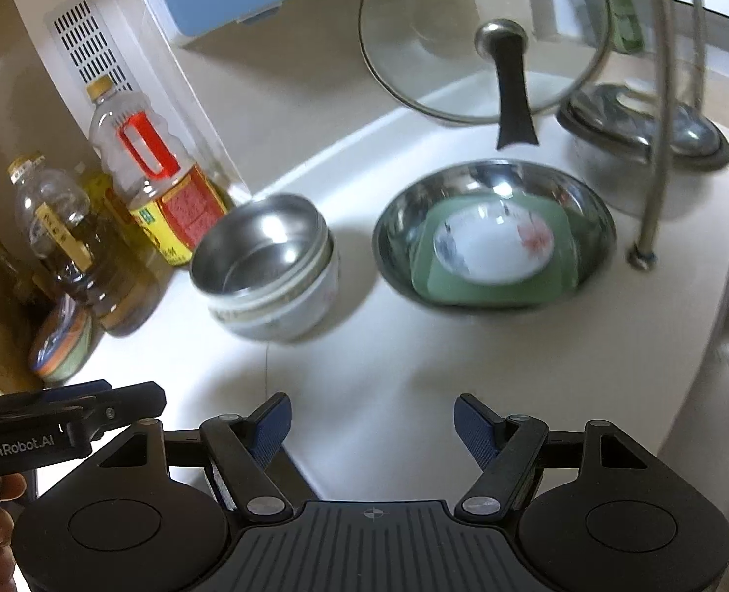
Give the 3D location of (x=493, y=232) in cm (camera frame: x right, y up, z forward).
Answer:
(11.6, 5.8, 31.4)

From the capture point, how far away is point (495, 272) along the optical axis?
284 millimetres

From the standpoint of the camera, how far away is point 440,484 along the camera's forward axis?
205 mm

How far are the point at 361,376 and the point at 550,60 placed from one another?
0.55m

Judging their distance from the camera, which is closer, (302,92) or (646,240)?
(646,240)

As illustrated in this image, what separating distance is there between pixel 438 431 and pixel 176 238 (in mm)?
385

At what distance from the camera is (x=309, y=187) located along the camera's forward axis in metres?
0.44

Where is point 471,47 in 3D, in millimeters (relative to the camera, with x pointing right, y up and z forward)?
(174, 416, 491)

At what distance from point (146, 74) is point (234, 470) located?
61.3 centimetres

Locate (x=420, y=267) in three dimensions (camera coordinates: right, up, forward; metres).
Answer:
(0.048, 0.025, 0.312)

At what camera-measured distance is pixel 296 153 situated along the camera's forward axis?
0.42 meters

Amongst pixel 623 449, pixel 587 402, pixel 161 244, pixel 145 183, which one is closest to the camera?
pixel 623 449

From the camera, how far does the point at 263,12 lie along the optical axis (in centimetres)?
25.6

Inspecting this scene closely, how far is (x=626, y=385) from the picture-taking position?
20.1cm

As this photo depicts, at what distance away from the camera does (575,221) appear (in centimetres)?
28.2

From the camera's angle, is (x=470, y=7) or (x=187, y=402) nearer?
(x=187, y=402)

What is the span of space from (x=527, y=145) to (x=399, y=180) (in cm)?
18.1

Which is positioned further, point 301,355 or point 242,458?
point 301,355

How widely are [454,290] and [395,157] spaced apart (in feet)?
0.92

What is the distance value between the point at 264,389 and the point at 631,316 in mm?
308

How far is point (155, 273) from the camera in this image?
1.682ft

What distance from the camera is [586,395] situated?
0.21 metres

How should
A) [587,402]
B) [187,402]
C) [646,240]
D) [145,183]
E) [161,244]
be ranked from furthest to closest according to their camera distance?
[161,244] → [145,183] → [187,402] → [646,240] → [587,402]
